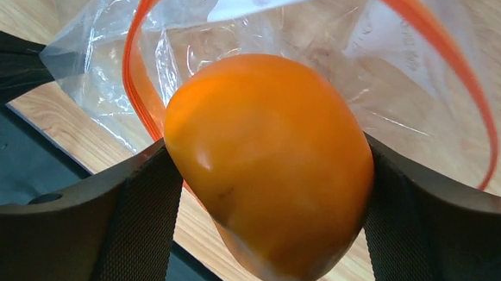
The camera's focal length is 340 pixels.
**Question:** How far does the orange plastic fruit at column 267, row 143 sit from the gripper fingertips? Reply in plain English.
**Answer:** Distance is 5.9 cm.

